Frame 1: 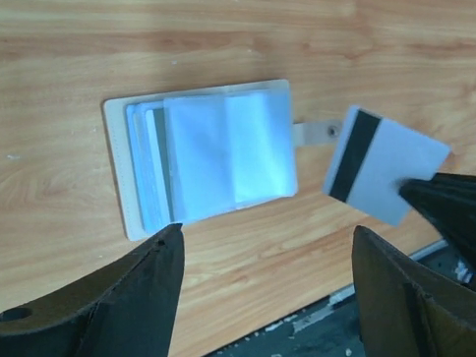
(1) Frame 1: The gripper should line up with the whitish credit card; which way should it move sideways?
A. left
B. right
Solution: B. right
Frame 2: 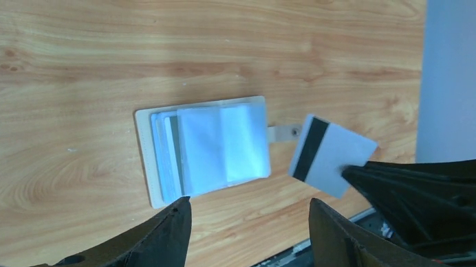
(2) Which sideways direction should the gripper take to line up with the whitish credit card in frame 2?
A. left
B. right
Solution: B. right
